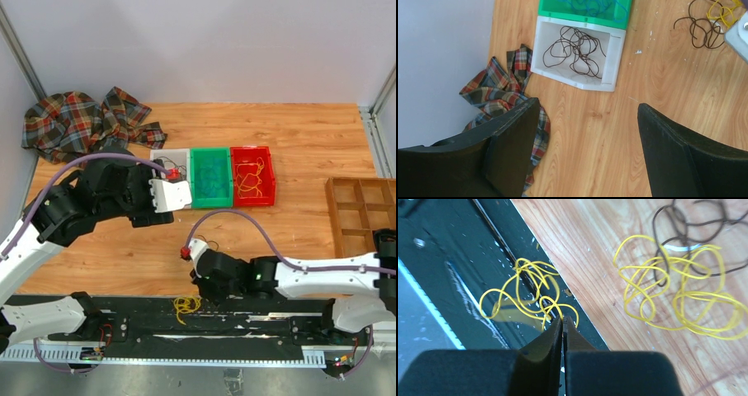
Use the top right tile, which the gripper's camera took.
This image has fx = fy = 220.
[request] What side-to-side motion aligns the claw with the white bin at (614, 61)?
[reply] Right 4.6 centimeters
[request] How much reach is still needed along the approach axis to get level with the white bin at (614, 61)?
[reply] 21.0 centimeters
